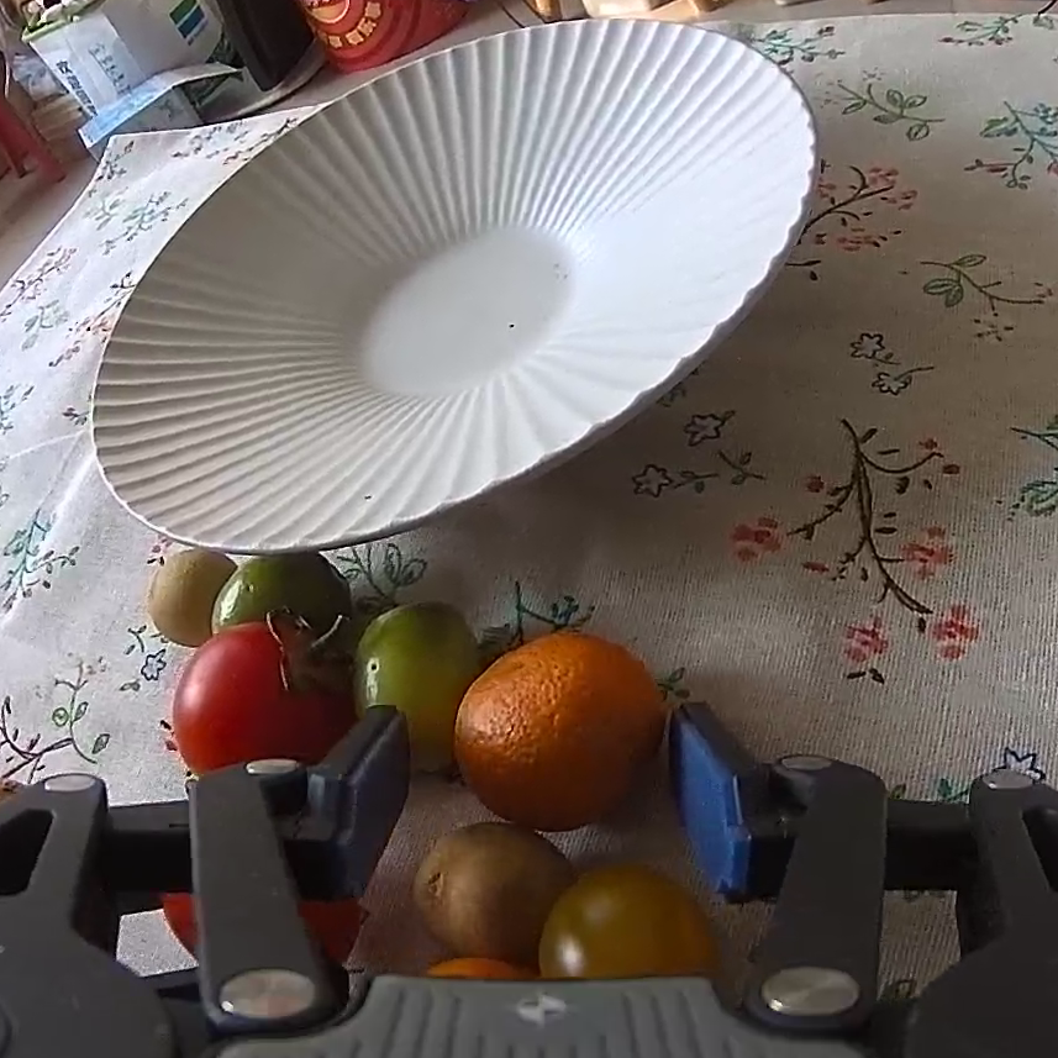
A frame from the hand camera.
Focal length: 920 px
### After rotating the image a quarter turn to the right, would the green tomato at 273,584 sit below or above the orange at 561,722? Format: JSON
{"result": "above"}

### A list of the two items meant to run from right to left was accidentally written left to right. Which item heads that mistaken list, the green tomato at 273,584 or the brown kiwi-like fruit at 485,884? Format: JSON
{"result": "the green tomato"}

